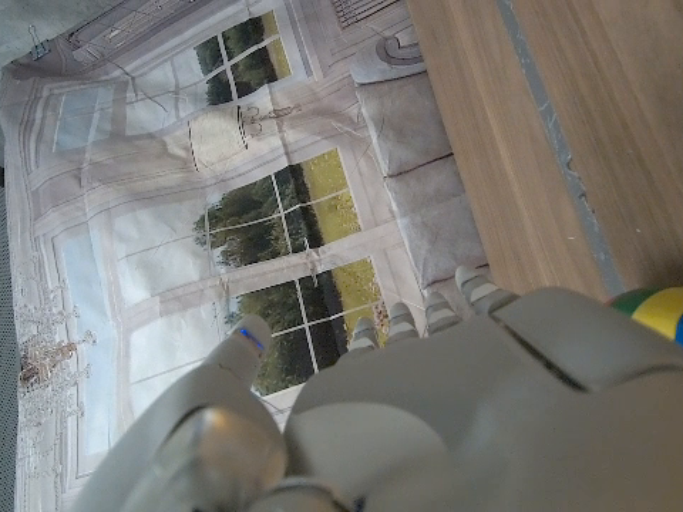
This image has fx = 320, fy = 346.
### The surface at [128, 91] is how far from the camera? (in millimeters) Number only.
717

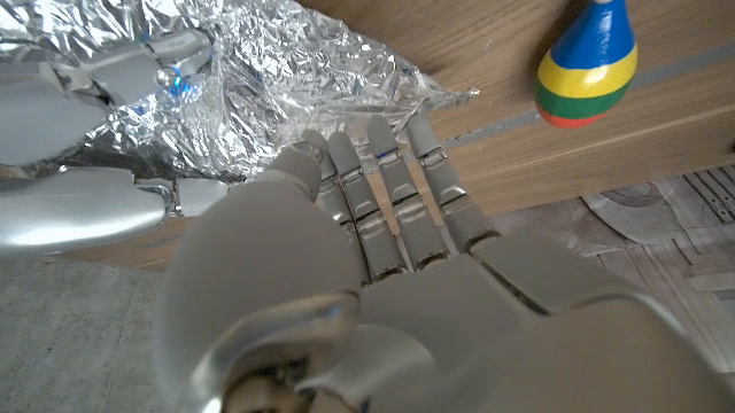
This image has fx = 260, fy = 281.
### The maraca near [588, 63] is how far from the camera? (in millimeters) Number only.
163

